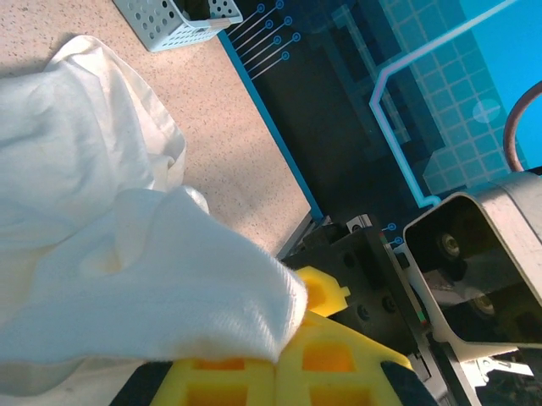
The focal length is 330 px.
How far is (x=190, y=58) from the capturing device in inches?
22.36

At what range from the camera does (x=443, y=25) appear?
58.1 cm

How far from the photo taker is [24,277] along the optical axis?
0.811ft

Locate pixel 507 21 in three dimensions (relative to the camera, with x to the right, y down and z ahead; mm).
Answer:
(396, -303, 546)

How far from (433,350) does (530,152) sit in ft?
2.088

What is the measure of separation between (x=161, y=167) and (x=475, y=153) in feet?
1.904

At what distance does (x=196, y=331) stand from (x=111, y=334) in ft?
0.074

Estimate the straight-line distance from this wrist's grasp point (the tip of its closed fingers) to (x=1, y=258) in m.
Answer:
0.249

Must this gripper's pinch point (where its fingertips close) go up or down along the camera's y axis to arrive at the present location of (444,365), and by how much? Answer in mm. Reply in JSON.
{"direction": "down", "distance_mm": 33}

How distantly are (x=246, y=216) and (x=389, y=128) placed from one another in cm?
36.4

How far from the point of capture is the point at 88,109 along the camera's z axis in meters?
0.337

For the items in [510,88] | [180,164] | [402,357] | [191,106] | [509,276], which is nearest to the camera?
[402,357]

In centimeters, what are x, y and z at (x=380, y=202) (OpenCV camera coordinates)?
(24.5, 0.0, 73.6)

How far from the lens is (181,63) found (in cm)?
54.2

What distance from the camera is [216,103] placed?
582 millimetres

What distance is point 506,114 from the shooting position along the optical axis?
589 mm

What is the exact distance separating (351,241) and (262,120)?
0.595 metres

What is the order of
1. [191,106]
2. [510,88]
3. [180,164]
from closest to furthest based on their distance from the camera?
[180,164]
[191,106]
[510,88]

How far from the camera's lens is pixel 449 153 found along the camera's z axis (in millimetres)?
649

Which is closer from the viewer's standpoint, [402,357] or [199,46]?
[402,357]

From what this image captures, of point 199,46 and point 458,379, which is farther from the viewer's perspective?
point 199,46

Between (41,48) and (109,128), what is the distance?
0.102 meters

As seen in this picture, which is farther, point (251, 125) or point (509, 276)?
point (251, 125)

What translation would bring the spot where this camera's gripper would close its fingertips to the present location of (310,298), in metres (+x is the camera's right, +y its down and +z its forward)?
(0.014, 0.003, 0.035)

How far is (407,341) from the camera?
12.9 cm

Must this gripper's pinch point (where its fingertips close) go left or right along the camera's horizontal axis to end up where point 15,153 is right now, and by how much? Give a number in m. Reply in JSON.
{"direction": "left", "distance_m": 0.209}

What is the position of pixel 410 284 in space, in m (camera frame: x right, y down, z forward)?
(0.063, 0.037, 0.148)
